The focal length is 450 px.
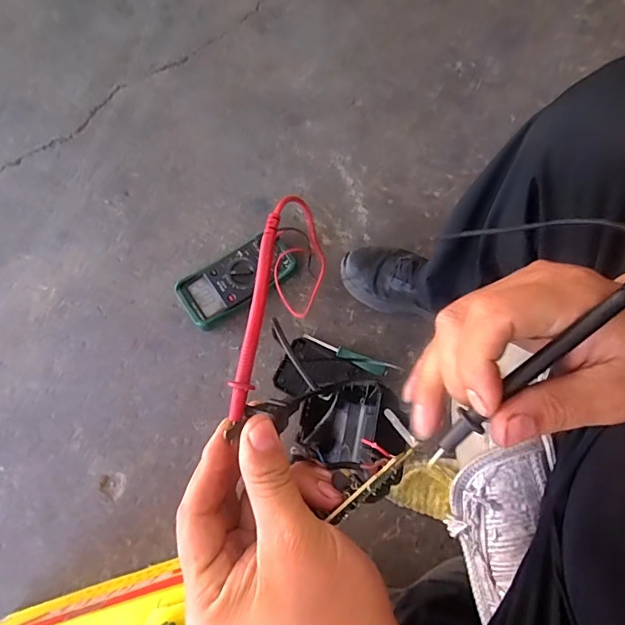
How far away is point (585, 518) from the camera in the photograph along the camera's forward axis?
321 mm

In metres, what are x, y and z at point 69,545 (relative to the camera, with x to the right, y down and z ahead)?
(-0.379, 0.364, 0.700)

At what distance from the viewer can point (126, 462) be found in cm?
72.7

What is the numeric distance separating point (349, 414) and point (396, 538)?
0.352 metres

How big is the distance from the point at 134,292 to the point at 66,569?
1.464 ft

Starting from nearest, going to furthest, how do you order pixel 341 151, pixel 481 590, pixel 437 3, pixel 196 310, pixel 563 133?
pixel 563 133, pixel 481 590, pixel 196 310, pixel 341 151, pixel 437 3

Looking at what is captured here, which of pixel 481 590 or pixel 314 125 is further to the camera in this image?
pixel 314 125

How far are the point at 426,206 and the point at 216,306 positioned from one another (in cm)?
42.7

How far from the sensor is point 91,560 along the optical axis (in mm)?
696

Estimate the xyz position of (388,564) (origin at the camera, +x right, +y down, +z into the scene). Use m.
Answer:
(0.115, 0.380, 0.690)

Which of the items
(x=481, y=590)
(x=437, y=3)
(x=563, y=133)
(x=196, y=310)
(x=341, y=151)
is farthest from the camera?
(x=437, y=3)

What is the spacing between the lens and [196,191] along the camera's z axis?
2.784 feet

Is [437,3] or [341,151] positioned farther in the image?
[437,3]

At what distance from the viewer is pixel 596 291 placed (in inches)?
7.62

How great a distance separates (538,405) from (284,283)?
629 millimetres

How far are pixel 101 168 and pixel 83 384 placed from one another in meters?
0.414

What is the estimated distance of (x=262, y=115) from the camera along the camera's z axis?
2.922 ft

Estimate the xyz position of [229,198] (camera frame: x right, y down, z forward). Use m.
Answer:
(-0.160, -0.220, 0.846)

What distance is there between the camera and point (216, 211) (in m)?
0.841

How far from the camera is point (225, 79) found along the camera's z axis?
0.888m

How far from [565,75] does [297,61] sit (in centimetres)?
54.3

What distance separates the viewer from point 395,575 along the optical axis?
2.252 feet

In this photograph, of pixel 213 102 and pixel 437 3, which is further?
pixel 437 3
